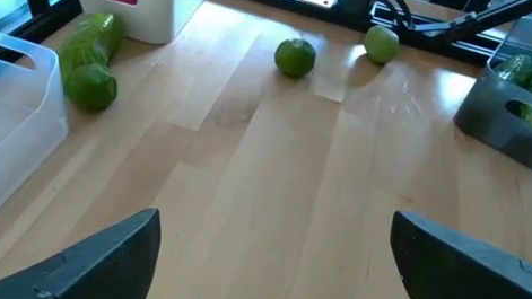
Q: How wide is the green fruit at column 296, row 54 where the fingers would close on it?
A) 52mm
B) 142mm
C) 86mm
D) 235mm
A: A) 52mm
